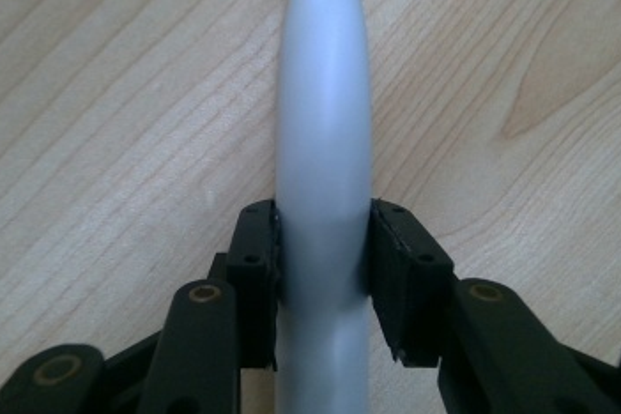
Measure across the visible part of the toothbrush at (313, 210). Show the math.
Physical size ≈ 1.9 cm
Opposite edges: (280, 210), (367, 210)
Size in pixels = 367 - 280 = 87 px
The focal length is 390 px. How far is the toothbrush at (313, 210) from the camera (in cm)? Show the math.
Distance from the camera = focal length * physical size / size in pixels = 390 * 1.9 / 87 = 8.5 cm
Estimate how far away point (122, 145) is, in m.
0.108
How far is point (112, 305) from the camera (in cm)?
11.1
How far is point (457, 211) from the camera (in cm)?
11.8
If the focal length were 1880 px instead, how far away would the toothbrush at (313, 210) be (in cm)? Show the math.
Distance from the camera = focal length * physical size / size in pixels = 1880 * 1.9 / 87 = 41.1 cm
